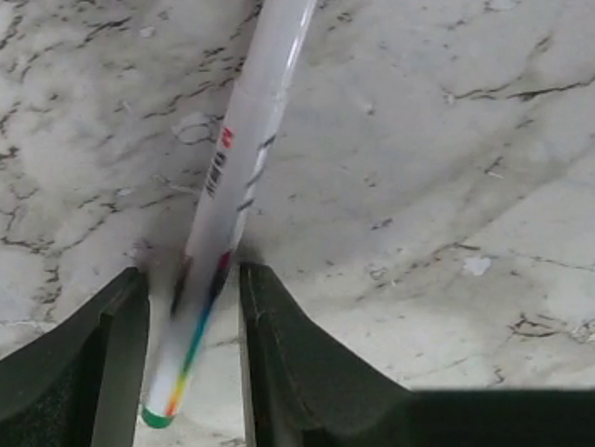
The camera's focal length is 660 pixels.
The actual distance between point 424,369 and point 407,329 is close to two centimetres.
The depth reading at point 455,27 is twelve centimetres.
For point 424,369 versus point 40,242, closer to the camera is point 40,242.
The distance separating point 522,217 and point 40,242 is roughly ten centimetres.
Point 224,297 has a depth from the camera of fifteen centimetres.
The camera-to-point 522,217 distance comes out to fifteen centimetres.
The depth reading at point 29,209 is thirteen centimetres.
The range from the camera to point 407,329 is seventeen centimetres.
